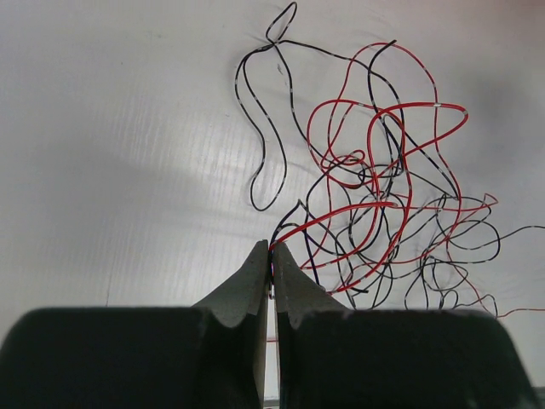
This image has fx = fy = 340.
Estimate, in the real 3D scene, the distance from the surface at 461,17 to the surface at 123,206.
0.315m
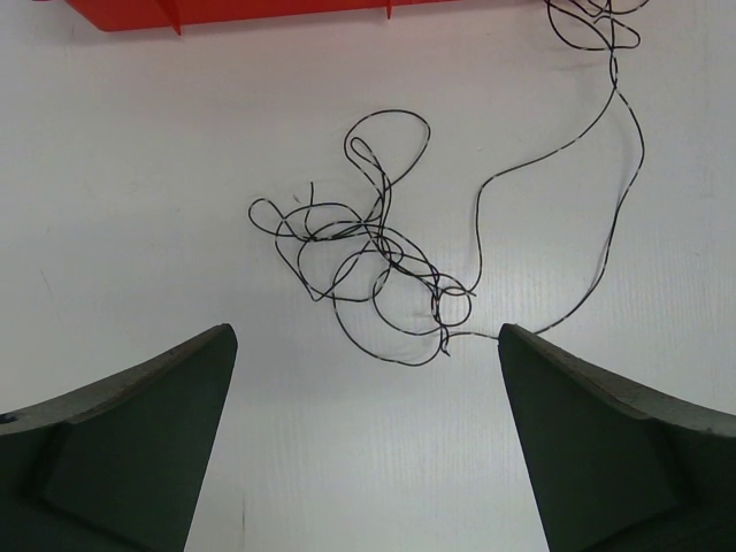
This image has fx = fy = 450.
Estimate, in the real 3D scene, the distance from the surface at 605,470 to the surface at 442,85.
0.295m
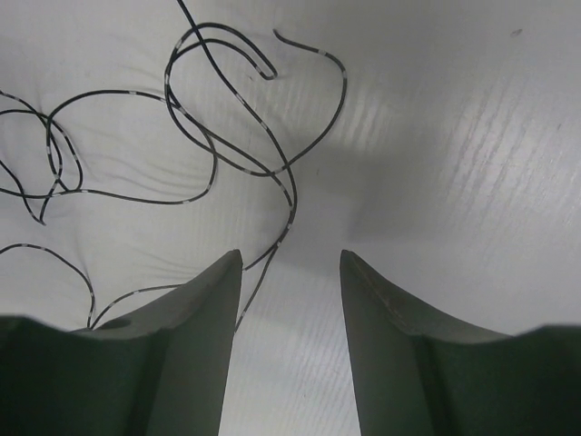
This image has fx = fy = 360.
Estimate, in the real 3D scene, the distance from the surface at 499,311 to the surface at 150,150.
0.178m
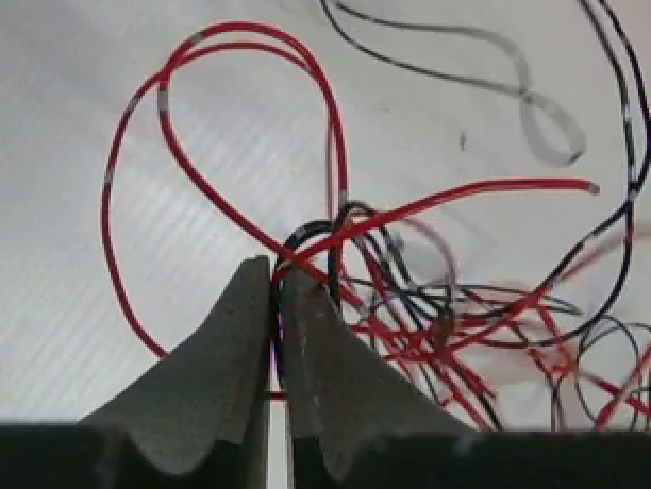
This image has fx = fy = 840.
Estimate, in the real 3D scene, the distance from the surface at 275,105 to the surface at 549,128.
0.107m
